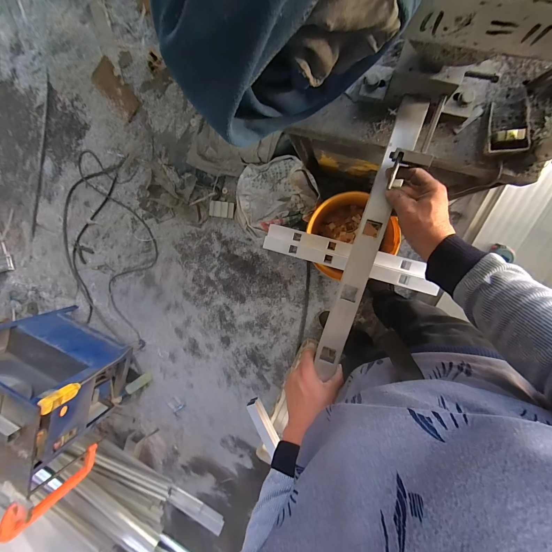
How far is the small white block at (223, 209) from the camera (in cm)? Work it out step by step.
Endpoints: (208, 209), (234, 209)
Physical size ~ 12.5 cm
Size in the image = 234 - 208 = 26 px
Focal length ~ 270 px
Distance = focal length * physical size / size in the image = 270 * 12.5 / 26 = 129.8 cm
